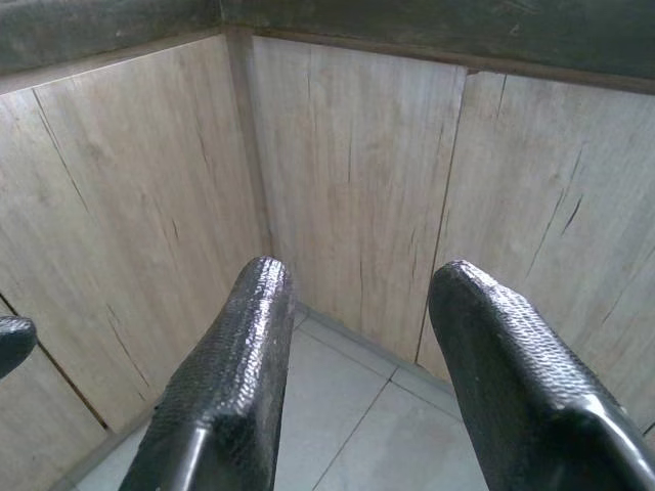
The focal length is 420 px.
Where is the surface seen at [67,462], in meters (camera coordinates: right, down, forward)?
(-0.481, 0.411, 0.769)

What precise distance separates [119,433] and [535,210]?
34.05 inches

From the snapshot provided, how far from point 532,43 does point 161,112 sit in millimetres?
525

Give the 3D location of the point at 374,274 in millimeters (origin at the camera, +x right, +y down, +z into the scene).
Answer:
(95, 68, 837)

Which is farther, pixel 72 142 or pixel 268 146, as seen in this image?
pixel 268 146

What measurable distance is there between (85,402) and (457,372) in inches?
33.21

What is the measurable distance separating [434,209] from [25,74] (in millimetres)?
578

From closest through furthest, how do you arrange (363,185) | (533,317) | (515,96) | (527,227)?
(533,317) < (515,96) < (527,227) < (363,185)

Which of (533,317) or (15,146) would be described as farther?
(15,146)

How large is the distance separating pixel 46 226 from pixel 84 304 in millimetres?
152

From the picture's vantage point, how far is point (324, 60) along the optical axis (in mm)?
635

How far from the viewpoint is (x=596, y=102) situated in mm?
448

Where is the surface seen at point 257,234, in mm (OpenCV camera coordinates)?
(-156, -13, 937)

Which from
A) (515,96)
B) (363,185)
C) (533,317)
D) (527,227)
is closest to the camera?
(533,317)

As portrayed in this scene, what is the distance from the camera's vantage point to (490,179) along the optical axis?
0.571 m

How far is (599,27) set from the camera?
40.5 centimetres

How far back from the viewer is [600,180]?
48.8 cm

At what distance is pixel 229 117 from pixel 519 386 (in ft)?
2.532

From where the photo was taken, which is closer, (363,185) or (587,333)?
(587,333)

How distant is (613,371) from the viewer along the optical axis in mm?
620

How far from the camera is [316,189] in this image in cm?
80.6

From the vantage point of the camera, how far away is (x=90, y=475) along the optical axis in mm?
780

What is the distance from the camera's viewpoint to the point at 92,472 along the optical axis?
783mm
